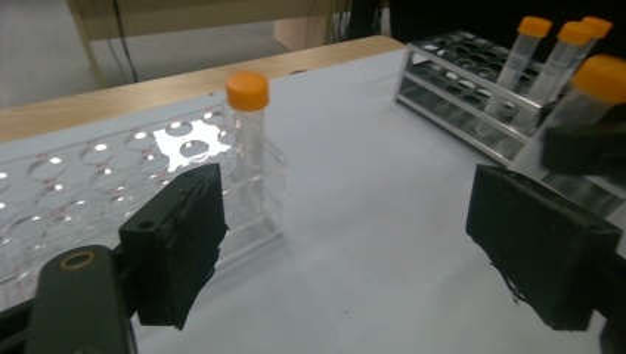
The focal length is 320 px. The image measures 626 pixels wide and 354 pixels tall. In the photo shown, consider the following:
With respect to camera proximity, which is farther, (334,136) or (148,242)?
(334,136)

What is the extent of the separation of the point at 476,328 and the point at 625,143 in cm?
13.3

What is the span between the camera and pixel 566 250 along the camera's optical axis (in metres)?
0.061

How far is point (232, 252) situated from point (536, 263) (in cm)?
18.7

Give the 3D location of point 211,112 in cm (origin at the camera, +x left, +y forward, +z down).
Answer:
(7.0, 22.2, -4.5)

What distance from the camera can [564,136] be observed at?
0.136 metres

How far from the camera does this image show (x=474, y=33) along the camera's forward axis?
1108mm

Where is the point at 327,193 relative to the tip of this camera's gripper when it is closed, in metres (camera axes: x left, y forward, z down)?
(-0.002, 0.163, 0.012)

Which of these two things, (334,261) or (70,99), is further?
(70,99)

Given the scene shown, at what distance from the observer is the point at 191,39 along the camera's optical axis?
217.9 centimetres

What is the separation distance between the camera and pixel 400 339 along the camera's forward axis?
7.55 inches

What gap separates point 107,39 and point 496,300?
1.532m

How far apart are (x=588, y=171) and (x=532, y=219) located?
0.100m

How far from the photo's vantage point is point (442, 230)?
0.257 m

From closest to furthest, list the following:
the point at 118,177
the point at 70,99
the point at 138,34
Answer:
1. the point at 118,177
2. the point at 70,99
3. the point at 138,34

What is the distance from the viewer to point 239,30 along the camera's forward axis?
7.803ft

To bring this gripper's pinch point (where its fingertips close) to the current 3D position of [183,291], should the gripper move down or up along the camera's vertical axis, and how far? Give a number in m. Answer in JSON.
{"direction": "down", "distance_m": 0.025}

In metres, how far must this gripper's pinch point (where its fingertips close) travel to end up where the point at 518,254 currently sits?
0.056

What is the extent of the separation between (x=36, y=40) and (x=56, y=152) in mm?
2497

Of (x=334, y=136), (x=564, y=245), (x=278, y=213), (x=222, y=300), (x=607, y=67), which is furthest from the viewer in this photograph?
(x=334, y=136)

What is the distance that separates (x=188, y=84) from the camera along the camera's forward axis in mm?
423

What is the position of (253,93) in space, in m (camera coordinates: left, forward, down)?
(0.028, 0.152, -0.040)

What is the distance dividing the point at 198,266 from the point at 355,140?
0.268 meters

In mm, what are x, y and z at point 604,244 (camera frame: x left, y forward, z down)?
(-53, 57, 12)

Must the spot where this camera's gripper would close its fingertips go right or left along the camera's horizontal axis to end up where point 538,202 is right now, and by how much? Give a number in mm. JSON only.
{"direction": "right", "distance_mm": 38}

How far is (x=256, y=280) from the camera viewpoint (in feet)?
0.691
